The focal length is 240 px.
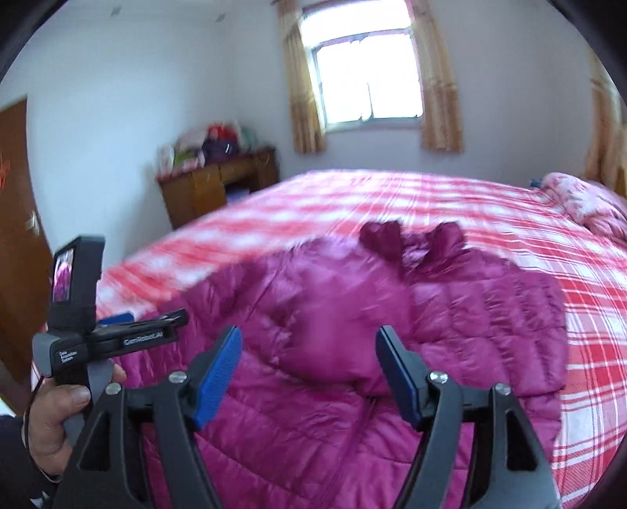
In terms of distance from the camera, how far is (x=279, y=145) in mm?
2406

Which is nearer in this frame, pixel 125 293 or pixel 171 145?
pixel 125 293

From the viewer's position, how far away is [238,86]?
2.218 meters

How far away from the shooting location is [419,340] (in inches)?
9.14

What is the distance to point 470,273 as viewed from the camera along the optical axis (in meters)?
0.289

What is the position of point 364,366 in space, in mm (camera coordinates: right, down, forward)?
(53, 90, 201)

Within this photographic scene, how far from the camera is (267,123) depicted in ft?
7.633

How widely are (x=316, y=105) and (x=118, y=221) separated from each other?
6.935 feet

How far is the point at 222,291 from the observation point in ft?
1.084

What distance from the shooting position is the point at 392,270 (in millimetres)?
361

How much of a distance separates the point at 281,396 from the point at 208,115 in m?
2.795

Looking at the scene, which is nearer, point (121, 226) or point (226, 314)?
point (226, 314)

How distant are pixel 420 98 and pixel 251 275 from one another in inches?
82.67

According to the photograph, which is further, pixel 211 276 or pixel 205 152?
pixel 205 152

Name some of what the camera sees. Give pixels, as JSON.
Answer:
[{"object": "pink quilt", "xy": [579, 199]}]

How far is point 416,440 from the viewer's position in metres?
0.137

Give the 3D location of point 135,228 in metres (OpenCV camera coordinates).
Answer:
(-1.552, -0.355, 1.786)

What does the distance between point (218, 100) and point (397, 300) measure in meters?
2.912
